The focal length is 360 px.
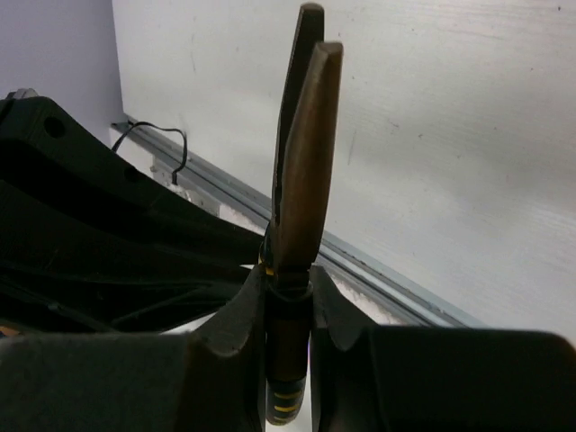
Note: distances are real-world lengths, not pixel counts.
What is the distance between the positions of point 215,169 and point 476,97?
0.33 m

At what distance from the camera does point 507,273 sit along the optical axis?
23.3 cm

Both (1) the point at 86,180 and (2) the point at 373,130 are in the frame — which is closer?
(1) the point at 86,180

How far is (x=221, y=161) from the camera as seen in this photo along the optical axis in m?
0.45

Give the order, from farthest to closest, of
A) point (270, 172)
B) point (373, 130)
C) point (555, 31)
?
point (270, 172) → point (373, 130) → point (555, 31)

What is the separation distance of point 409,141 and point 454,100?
0.135 ft

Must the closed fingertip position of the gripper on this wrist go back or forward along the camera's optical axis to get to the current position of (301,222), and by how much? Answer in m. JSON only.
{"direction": "back", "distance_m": 0.049}

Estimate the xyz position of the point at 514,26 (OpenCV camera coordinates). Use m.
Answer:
(0.126, -0.109, 0.199)

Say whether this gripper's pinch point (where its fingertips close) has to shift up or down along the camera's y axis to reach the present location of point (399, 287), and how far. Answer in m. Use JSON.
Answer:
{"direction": "down", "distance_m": 0.036}

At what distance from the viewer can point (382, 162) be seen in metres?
0.28

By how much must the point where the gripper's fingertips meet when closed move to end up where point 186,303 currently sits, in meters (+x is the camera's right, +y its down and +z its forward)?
(-0.045, 0.015, 0.010)

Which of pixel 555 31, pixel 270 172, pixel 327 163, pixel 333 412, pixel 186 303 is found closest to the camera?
pixel 333 412

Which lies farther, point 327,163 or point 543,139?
point 543,139

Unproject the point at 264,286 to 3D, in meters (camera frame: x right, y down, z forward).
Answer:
(-0.009, 0.022, 0.116)

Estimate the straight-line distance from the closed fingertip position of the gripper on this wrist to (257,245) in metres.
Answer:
0.02

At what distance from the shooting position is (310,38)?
9.3cm

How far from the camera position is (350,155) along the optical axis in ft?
1.00

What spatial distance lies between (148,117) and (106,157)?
496 millimetres

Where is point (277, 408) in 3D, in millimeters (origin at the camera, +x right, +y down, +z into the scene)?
(-5, 68, 127)

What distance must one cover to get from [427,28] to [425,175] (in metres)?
0.10

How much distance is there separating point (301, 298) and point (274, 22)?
0.30 meters

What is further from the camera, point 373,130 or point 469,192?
point 373,130

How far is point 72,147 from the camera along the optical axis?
0.13 meters

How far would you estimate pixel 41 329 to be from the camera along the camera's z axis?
0.13 meters

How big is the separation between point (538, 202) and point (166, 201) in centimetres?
21.1

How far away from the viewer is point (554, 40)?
7.39 inches

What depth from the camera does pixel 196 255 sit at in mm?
150
